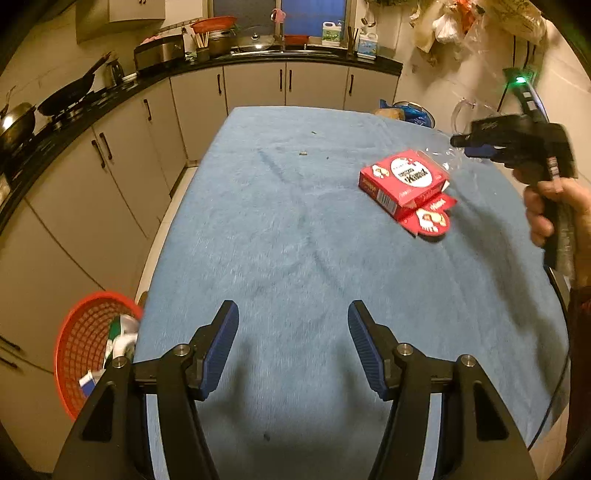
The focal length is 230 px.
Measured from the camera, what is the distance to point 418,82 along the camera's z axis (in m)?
0.84

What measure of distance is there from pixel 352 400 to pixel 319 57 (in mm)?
1463

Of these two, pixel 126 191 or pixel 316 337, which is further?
pixel 126 191

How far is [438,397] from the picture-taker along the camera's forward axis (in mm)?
124

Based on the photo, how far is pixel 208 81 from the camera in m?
1.03

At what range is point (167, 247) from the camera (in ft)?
0.67

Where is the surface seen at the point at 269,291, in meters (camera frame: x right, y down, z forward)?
(-0.019, 0.037, 0.183)

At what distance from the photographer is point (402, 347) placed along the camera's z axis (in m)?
0.07

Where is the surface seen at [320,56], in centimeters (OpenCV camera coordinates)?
(16.3, -109.1, 96.1)

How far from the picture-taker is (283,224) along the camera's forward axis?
22.9 centimetres

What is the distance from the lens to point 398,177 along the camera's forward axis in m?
0.25

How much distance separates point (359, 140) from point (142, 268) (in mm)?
1122

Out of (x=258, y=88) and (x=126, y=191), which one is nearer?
(x=126, y=191)

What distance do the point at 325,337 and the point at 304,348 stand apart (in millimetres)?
18

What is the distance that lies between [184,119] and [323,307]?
5.098 feet

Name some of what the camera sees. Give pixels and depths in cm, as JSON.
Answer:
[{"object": "red carton", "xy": [404, 180], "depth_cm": 24.3}, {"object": "blue cloth", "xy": [296, 240], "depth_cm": 21.7}]

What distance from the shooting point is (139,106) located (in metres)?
0.77

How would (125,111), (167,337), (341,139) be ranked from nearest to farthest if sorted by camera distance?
1. (167,337)
2. (341,139)
3. (125,111)
